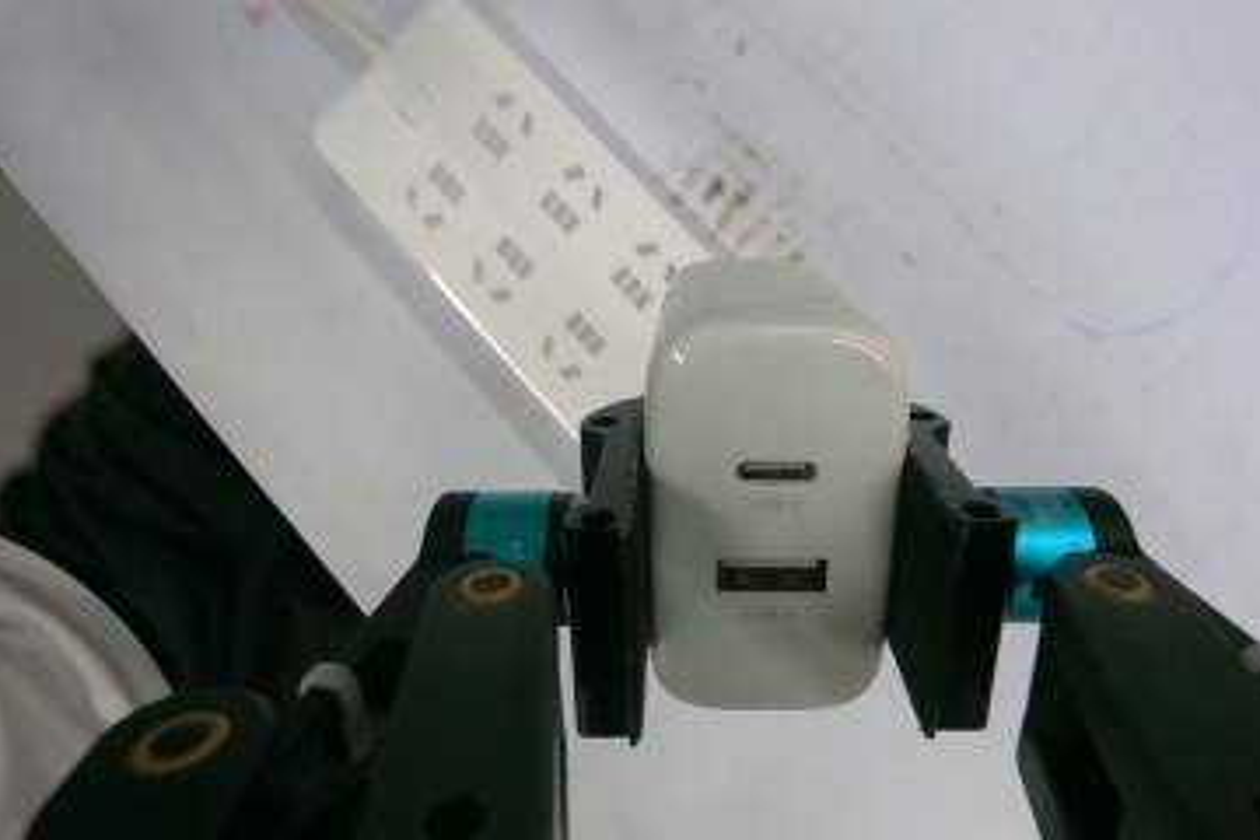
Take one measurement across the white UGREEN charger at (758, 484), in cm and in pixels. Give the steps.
Real span ≈ 3.0 cm
Endpoints: (652, 484), (897, 484)
Span in the image = 897 - 652 = 245 px
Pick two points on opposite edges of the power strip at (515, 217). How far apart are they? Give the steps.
Real span ≈ 8.6 cm
Endpoints: (442, 285), (601, 138)
Span in the image = √((601 - 442)² + (285 - 138)²) = 217 px
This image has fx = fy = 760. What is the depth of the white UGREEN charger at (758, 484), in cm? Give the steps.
Depth = focal length × real span / span in the image = 760 × 3.0 / 245 = 9.3 cm
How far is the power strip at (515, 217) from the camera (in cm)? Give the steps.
Depth = focal length × real span / span in the image = 760 × 8.6 / 217 = 30.1 cm
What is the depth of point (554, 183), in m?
0.296
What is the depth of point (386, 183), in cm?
30.7
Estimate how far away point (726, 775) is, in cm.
31.2
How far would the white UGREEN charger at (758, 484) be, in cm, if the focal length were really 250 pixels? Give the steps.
Depth = focal length × real span / span in the image = 250 × 3.0 / 245 = 3.1 cm
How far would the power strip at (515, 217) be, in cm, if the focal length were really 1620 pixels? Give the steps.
Depth = focal length × real span / span in the image = 1620 × 8.6 / 217 = 64.2 cm
